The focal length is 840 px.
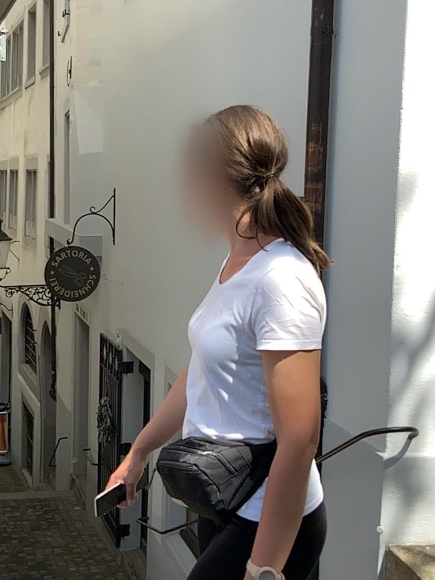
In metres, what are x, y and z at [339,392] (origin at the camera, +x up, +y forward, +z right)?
(-0.47, 3.91, 0.56)

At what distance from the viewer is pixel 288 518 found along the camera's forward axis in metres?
1.50

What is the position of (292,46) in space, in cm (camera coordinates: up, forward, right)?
(125, 429, 39)

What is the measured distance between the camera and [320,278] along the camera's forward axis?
1470 mm

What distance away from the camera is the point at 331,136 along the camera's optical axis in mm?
3842

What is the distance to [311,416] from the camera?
1.46 m

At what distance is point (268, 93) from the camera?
4420mm

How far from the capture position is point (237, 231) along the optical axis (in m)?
1.62

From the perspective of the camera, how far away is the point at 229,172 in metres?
1.56

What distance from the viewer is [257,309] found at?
149 centimetres

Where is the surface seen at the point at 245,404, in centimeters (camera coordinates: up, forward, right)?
(-21, 154, 5)

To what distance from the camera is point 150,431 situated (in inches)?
76.8
